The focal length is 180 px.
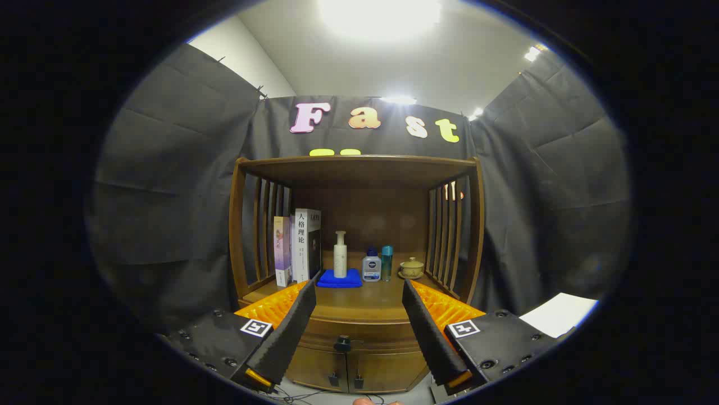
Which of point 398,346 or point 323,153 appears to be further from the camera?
point 323,153

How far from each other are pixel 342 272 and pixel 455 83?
265.1 cm

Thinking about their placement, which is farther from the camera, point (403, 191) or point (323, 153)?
point (323, 153)

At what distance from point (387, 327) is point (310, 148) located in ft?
3.94

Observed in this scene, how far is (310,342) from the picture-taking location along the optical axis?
0.33 m

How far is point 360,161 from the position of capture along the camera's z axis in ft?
1.21

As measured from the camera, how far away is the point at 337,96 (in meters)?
1.22

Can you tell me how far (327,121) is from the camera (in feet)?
3.88

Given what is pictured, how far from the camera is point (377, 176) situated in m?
0.50

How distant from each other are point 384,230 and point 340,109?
1121 mm

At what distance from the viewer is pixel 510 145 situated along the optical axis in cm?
85.2

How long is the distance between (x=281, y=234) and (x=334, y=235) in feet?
0.81

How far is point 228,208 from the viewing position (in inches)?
32.52

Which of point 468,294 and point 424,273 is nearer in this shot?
point 468,294

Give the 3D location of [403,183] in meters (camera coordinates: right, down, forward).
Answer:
(0.127, -0.099, 0.574)

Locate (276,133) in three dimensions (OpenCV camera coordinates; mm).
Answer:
(-627, -635, 1110)

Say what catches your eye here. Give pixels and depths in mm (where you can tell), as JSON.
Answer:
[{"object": "countertop stand books", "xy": [297, 246], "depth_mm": 480}, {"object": "blue cloth", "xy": [332, 282], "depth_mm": 513}, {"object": "wooden cabinet", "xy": [359, 332], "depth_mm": 310}, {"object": "lidded cup", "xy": [412, 268], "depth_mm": 572}, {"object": "white pump bottle", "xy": [340, 256], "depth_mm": 577}, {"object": "white sheet", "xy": [559, 314]}]

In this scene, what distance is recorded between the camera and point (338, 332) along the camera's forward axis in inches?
12.36
